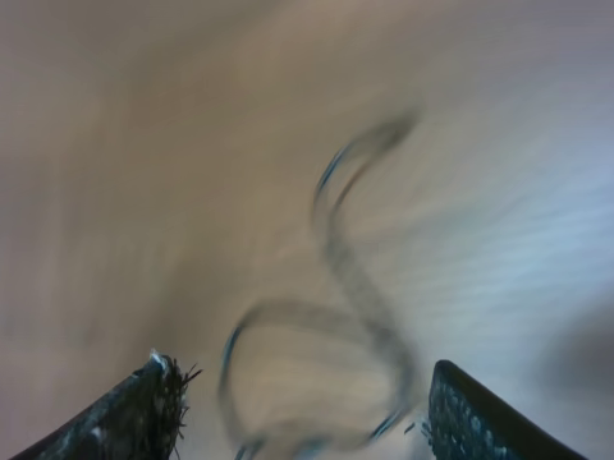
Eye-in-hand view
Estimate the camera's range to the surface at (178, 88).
53.8 centimeters.

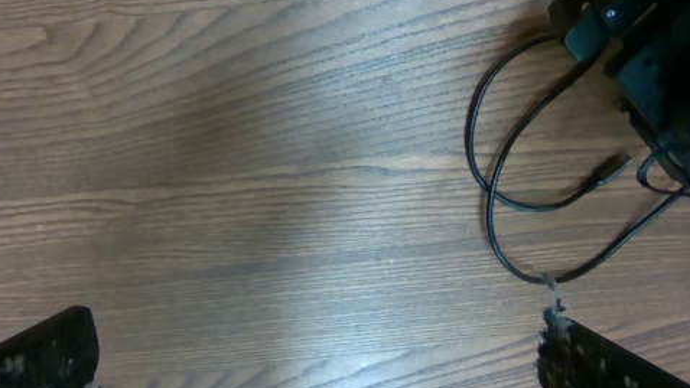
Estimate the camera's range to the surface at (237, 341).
38.5 centimeters.

